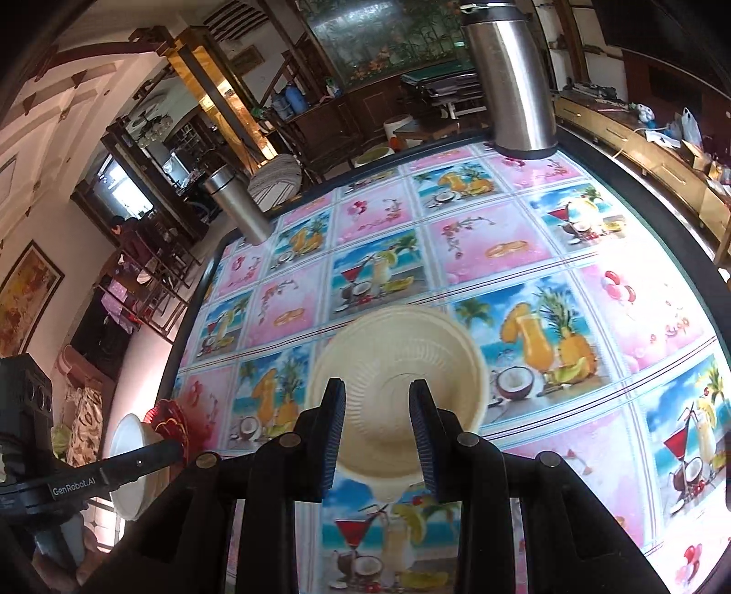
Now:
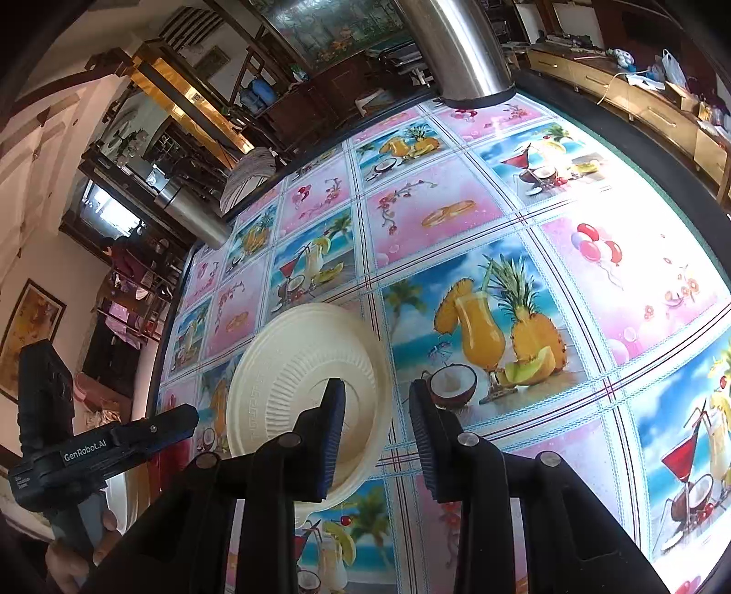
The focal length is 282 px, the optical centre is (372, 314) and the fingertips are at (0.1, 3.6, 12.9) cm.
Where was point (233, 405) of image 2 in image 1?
[312, 392]
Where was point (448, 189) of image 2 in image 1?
[505, 228]
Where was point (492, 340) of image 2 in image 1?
[545, 350]
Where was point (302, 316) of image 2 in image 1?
[397, 316]
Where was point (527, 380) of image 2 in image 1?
[570, 381]
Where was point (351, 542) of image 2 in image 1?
[421, 521]
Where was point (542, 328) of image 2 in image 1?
[579, 344]
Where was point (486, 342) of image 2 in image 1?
[540, 351]
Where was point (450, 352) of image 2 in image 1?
[513, 357]
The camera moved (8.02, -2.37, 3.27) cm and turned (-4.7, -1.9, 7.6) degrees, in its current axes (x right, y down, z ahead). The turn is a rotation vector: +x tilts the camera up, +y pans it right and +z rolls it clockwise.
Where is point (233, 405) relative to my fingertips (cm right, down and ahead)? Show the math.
Same point in image 1: (312, 392)
Lens distortion: too large to triangulate
Depth ≈ 20.1 cm
Right of the camera ≈ -11.4 cm
Down from the camera ≈ 7.5 cm
Offset = (right, down, depth) - fingertips = (-11.4, 7.5, 20.1) - (0.1, 3.6, 12.9) = (-11.5, 3.9, 7.2) cm
Between the fingers? no
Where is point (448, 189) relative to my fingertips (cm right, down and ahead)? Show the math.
Same point in image 1: (505, 228)
Lens distortion: too large to triangulate
Depth ≈ 26.4 cm
Right of the camera ≈ 7.9 cm
Down from the camera ≈ -12.9 cm
Offset = (right, down, depth) - fingertips = (7.9, -12.9, 26.4) - (0.1, 3.6, 12.9) = (7.8, -16.5, 13.5) cm
Between the fingers? no
